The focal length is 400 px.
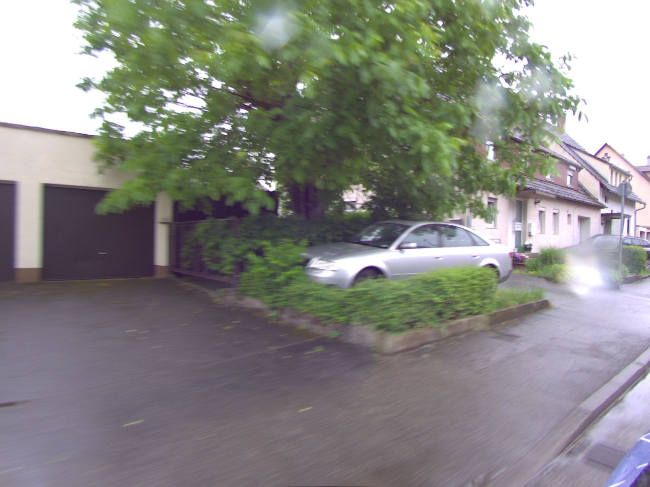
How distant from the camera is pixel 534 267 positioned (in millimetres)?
12408

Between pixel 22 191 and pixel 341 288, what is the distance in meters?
7.75

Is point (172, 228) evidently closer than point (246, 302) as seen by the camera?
No

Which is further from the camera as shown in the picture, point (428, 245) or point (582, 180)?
point (582, 180)

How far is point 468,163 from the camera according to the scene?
30.8ft

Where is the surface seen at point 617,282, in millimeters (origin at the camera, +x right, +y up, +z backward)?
(8204, -1062, -11224)

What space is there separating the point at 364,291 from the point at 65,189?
817cm

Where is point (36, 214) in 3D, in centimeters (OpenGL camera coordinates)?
(-644, 62, -909)

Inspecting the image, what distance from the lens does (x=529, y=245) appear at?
1577 cm

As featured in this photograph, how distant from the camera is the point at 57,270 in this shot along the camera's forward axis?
952 cm

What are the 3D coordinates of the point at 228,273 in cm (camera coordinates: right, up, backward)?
(-176, -52, -742)

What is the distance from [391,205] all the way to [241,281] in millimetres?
4423

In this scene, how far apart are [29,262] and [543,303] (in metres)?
10.9

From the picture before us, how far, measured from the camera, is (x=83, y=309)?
6.73 m

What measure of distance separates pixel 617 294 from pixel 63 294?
1238cm

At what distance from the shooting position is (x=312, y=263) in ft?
21.4

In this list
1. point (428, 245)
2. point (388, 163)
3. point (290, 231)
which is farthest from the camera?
point (290, 231)

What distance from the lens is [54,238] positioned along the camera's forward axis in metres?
9.46

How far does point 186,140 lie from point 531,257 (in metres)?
10.6

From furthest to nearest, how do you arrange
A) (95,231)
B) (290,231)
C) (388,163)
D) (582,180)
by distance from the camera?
1. (582,180)
2. (95,231)
3. (290,231)
4. (388,163)

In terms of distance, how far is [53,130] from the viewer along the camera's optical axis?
9166 millimetres

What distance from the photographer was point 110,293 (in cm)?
820

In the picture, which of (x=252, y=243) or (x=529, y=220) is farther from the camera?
(x=529, y=220)
